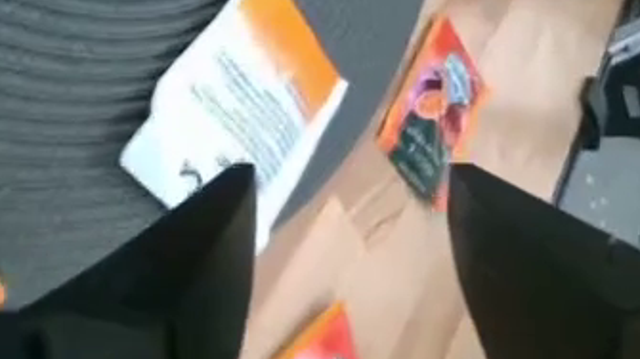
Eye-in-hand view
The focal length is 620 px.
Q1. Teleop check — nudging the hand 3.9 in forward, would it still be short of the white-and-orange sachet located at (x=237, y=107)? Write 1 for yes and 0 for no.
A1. 0

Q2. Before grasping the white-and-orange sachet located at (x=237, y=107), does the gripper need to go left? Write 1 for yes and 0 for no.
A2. 1

